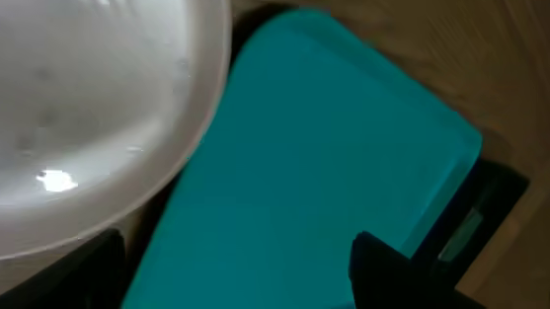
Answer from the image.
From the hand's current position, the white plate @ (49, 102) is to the left.
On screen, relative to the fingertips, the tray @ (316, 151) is higher.
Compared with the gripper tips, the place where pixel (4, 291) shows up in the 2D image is lower.
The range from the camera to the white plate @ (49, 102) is 15.3 centimetres.
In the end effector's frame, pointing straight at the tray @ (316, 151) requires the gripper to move down.
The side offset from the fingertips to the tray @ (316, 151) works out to 6.6 centimetres right.
